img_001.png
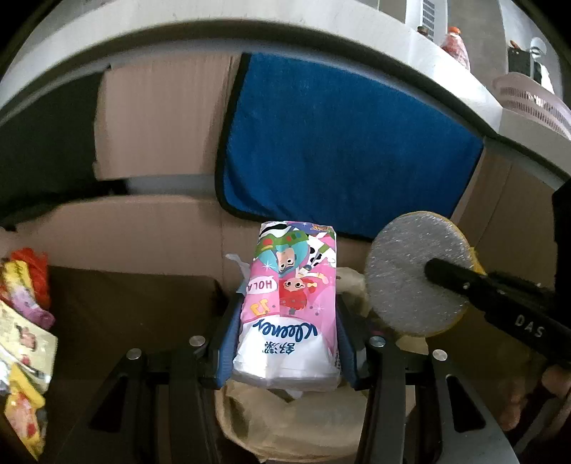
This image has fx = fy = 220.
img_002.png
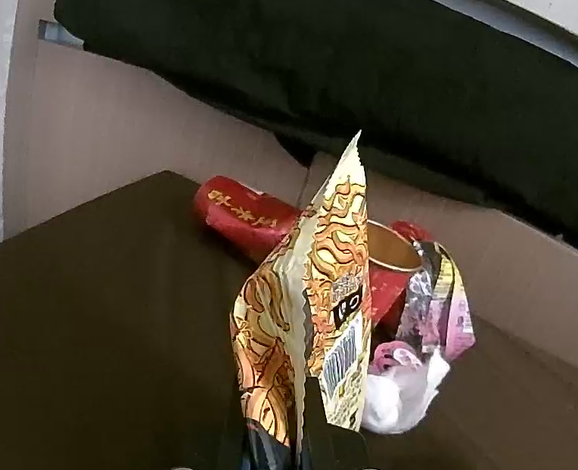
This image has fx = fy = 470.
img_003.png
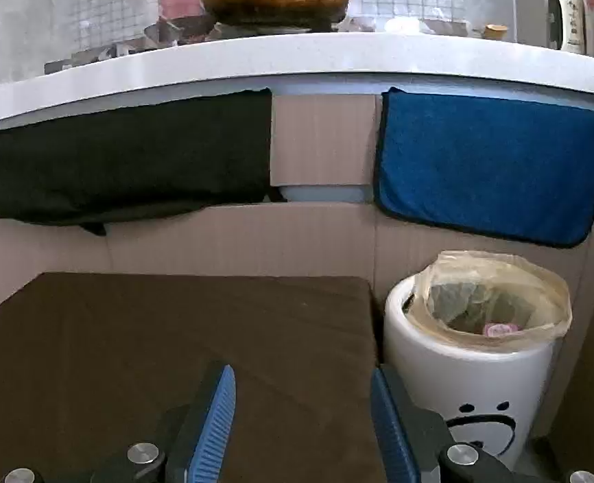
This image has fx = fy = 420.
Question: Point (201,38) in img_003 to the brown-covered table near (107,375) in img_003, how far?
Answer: ~0.948 m

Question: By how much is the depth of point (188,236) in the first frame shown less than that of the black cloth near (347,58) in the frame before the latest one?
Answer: 0.154 m

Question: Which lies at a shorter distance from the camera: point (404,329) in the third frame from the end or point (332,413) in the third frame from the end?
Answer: point (332,413) in the third frame from the end

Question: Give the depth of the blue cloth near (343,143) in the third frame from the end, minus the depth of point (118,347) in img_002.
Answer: -0.068 m

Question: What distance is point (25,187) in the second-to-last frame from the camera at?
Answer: ~0.654 m

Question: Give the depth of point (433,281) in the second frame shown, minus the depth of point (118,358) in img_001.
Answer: 0.182 m

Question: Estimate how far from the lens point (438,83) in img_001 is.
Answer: ~0.153 m

